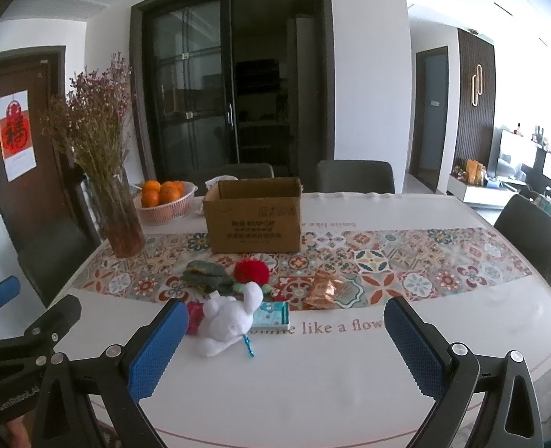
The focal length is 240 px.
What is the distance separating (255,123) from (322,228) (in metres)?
1.481

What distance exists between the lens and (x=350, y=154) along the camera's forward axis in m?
1.652

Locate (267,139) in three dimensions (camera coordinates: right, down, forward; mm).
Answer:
(-69, -718, 1936)

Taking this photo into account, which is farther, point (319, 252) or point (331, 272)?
point (319, 252)

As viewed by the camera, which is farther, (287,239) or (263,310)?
(287,239)

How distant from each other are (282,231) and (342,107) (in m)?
1.323

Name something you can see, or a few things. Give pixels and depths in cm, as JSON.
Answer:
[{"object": "teal tissue pack", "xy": [271, 315], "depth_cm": 39.9}]

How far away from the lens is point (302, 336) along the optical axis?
0.383m

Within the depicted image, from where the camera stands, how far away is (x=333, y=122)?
5.078ft

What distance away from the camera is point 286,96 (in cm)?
174.3

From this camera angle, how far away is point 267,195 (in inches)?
26.65

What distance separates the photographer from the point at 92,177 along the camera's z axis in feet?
1.600

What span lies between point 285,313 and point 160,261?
1.292ft

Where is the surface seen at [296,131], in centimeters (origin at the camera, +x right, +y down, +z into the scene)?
(16.4, -74.8, 182.5)

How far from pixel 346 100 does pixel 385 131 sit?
0.374 metres

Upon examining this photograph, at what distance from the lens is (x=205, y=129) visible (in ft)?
5.690

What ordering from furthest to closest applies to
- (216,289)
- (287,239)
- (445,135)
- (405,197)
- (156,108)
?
(445,135) > (156,108) > (405,197) > (287,239) > (216,289)

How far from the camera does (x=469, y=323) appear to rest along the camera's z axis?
1.105ft
